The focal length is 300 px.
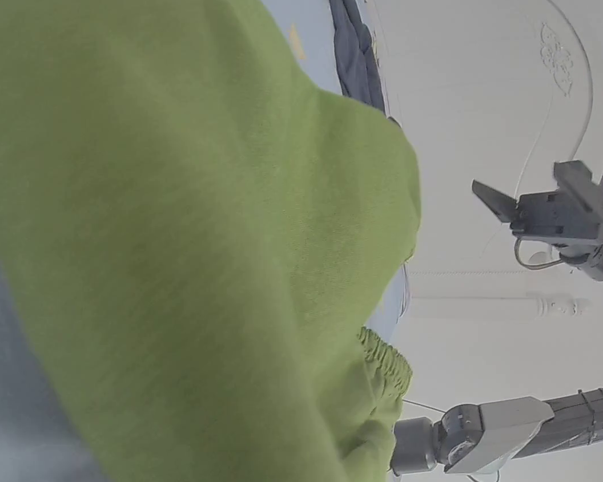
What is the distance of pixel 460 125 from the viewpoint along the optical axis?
0.793m

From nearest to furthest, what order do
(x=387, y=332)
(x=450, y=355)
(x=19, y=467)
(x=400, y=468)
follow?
1. (x=19, y=467)
2. (x=400, y=468)
3. (x=387, y=332)
4. (x=450, y=355)

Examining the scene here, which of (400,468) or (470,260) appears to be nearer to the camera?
(400,468)

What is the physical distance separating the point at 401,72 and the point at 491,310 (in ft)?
2.427

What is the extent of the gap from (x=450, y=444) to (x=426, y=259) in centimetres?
59.4

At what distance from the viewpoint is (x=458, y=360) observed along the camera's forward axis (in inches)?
29.38

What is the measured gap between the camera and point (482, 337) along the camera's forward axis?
0.762m

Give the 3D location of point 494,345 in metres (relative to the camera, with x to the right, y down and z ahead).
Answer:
(0.549, 0.272, 0.734)

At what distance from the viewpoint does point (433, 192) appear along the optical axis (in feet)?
2.756

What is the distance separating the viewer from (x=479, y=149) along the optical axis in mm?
778

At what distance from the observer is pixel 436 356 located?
0.776 m

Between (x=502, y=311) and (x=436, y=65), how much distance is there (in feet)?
2.386

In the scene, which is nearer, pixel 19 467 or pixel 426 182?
pixel 19 467

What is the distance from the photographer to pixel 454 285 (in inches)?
32.92

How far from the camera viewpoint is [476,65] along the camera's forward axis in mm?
754

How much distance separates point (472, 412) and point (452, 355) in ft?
1.457

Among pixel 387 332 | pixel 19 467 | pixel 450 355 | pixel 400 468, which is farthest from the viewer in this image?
pixel 450 355

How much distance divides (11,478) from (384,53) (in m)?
1.098

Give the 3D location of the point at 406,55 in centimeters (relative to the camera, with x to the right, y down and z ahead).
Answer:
(33.5, -56.5, 83.0)

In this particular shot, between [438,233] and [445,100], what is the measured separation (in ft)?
1.258

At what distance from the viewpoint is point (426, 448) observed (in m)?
0.349

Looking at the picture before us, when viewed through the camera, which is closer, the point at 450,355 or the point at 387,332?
the point at 387,332

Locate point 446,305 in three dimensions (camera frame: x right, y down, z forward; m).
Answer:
(0.439, 0.181, 0.846)
